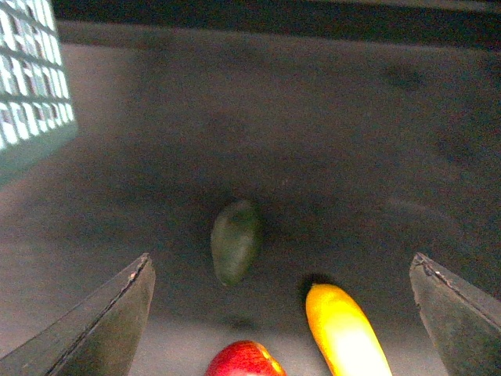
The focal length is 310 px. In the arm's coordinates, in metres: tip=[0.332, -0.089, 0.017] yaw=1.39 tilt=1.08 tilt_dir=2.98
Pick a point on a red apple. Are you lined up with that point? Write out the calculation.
Red apple: at (244, 359)
Going straight down, the gripper lands at: (264, 345)
Gap right in the picture ≈ -0.018 m
Gap up in the picture ≈ -0.016 m
Picture right, in the arm's axes = (cos(yaw), sin(yaw)) = (cos(1.39), sin(1.39)) = (0.180, 0.984)
Picture up, in the arm's axes = (-sin(yaw), cos(yaw)) = (-0.984, 0.180)
Move = gap right × picture right + gap up × picture up = -0.018 × (0.180, 0.984) + (-0.016) × (-0.984, 0.180) = (0.013, -0.021) m
New position = tip + move = (0.332, -0.089) + (0.013, -0.021) = (0.345, -0.110) m
Distance to move = √(0.013² + (-0.021)²) = 0.025 m
Lined up (within 0.02 m)? 0.025 ≥ 0.02, so no
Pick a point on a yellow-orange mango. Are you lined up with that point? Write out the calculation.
Yellow-orange mango: at (344, 329)
Going straight down, the gripper lands at: (264, 345)
Gap right in the picture ≈ 0.071 m
Gap up in the picture ≈ 0.009 m
Picture right, in the arm's axes = (cos(yaw), sin(yaw)) = (cos(1.39), sin(1.39)) = (0.180, 0.984)
Picture up, in the arm's axes = (-sin(yaw), cos(yaw)) = (-0.984, 0.180)
Move = gap right × picture right + gap up × picture up = 0.071 × (0.180, 0.984) + 0.009 × (-0.984, 0.180) = (0.004, 0.071) m
New position = tip + move = (0.332, -0.089) + (0.004, 0.071) = (0.336, -0.018) m
Distance to move = √(0.004² + 0.071²) = 0.071 m
Lined up (within 0.02 m)? 0.071 ≥ 0.02, so no
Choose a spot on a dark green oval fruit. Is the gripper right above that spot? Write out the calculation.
Dark green oval fruit: at (235, 239)
Going straight down, the gripper lands at: (264, 345)
Gap right in the picture ≈ -0.030 m
Gap up in the picture ≈ 0.097 m
Picture right, in the arm's axes = (cos(yaw), sin(yaw)) = (cos(1.39), sin(1.39)) = (0.180, 0.984)
Picture up, in the arm's axes = (-sin(yaw), cos(yaw)) = (-0.984, 0.180)
Move = gap right × picture right + gap up × picture up = -0.030 × (0.180, 0.984) + 0.097 × (-0.984, 0.180) = (-0.101, -0.012) m
New position = tip + move = (0.332, -0.089) + (-0.101, -0.012) = (0.231, -0.101) m
Distance to move = √((-0.101)² + (-0.012)²) = 0.102 m
Lined up (within 0.02 m)? 0.102 ≥ 0.02, so no
